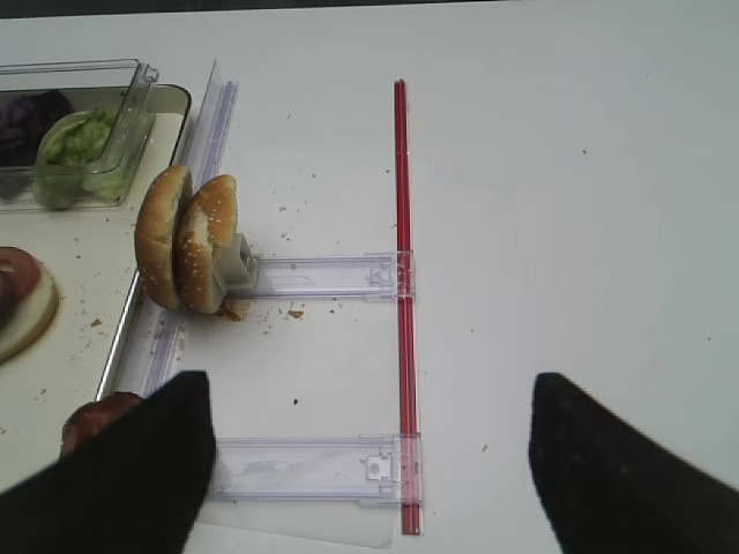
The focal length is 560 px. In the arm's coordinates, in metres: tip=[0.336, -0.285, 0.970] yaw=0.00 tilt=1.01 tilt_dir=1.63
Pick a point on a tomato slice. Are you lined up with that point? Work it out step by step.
Tomato slice: at (19, 266)
Where the gripper would land if it went straight down: below the picture
Gap right in the picture ≈ -0.264 m
Gap up in the picture ≈ 0.188 m
Picture right, in the arm's axes = (cos(yaw), sin(yaw)) = (cos(0.00), sin(0.00)) = (1.000, 0.000)
Picture up, in the arm's axes = (-sin(yaw), cos(yaw)) = (0.000, 1.000)
Move = gap right × picture right + gap up × picture up = -0.264 × (1.000, 0.000) + 0.188 × (0.000, 1.000) = (-0.264, 0.188) m
Target = tip + move = (0.336, -0.285) + (-0.264, 0.188) = (0.072, -0.097) m
Length of the move = √((-0.264)² + 0.188²) = 0.324 m
Lined up (within 0.02 m)? 0.324 ≥ 0.02, so no
